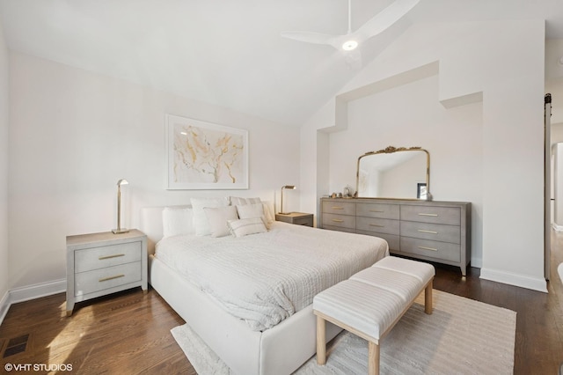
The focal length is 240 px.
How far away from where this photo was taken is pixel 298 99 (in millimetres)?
4148

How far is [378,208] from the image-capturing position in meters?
3.70

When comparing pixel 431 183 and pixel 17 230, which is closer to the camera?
pixel 17 230

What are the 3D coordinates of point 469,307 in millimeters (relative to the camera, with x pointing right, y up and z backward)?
(1733, -1108, -2174)

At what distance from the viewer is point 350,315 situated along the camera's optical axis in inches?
51.8

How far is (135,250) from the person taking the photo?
2.42 meters

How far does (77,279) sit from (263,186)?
2758 mm

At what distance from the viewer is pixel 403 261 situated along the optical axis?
2.09 meters

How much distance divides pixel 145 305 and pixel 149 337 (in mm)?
559

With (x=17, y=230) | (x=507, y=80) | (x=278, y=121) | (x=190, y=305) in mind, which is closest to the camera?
(x=190, y=305)

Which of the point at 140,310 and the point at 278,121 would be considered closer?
the point at 140,310

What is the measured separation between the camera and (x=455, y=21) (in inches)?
119

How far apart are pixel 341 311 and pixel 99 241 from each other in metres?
2.23

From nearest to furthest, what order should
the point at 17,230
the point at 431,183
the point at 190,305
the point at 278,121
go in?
the point at 190,305 → the point at 17,230 → the point at 431,183 → the point at 278,121

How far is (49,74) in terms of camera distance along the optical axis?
237 centimetres

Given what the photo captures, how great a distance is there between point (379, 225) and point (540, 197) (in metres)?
1.77

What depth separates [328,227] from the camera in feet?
14.3

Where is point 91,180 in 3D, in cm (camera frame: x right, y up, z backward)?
(-208, 8, -258)

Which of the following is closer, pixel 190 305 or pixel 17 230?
pixel 190 305

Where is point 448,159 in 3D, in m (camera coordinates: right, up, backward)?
(2.47, 0.41, -3.50)

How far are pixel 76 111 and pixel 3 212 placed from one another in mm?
1147

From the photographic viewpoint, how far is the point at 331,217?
4.31m

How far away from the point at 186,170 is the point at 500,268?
410 centimetres
